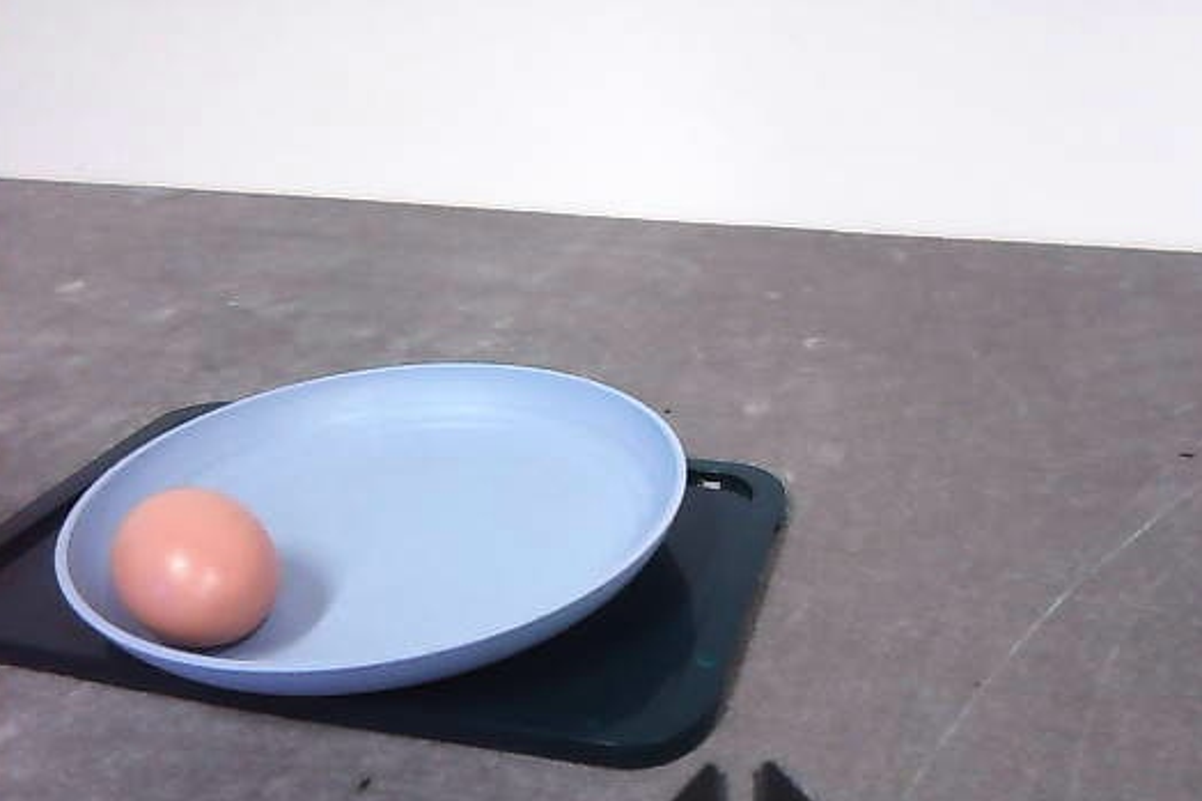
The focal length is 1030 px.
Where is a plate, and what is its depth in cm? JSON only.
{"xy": [453, 512], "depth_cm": 38.0}
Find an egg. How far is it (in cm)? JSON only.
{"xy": [193, 558], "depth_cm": 29.7}
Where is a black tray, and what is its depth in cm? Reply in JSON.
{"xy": [627, 687], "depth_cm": 30.8}
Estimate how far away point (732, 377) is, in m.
0.504
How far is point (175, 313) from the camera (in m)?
0.564
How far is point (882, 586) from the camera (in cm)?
36.0
